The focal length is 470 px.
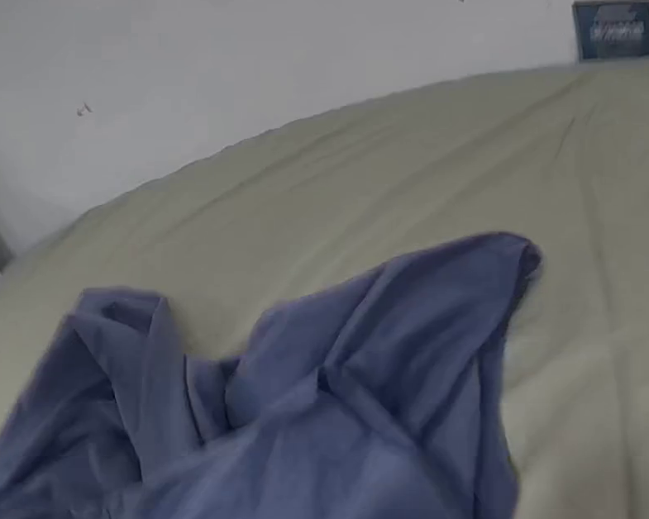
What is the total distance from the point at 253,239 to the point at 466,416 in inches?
12.88

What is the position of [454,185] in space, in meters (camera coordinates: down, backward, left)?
(-0.069, -0.413, -0.112)

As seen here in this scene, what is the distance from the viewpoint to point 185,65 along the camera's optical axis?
110.2 centimetres

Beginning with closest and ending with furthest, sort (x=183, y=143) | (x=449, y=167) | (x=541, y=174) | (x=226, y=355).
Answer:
1. (x=226, y=355)
2. (x=541, y=174)
3. (x=449, y=167)
4. (x=183, y=143)

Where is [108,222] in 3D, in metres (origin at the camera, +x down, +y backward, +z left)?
(-0.102, -0.970, 0.461)

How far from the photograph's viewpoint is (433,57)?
98.1 centimetres

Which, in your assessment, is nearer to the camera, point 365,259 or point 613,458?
point 613,458

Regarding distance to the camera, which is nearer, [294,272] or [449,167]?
[294,272]

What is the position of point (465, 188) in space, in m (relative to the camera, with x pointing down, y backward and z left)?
(-0.065, -0.400, -0.118)

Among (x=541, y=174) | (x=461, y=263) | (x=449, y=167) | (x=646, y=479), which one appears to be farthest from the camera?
(x=449, y=167)

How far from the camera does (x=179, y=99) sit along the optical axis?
115.2cm

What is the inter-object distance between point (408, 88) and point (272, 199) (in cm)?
60.6

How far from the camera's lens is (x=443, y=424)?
20.3 cm

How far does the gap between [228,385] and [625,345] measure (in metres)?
0.23

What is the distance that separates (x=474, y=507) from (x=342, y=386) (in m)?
0.09

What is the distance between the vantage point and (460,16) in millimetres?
921

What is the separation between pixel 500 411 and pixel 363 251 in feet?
0.63

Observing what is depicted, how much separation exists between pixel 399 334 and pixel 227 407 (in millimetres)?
115

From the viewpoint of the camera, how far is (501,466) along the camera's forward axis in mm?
177

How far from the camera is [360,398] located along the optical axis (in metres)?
0.22

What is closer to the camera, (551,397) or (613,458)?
(613,458)

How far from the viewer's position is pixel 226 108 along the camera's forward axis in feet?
3.75

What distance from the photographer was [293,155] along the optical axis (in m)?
0.70
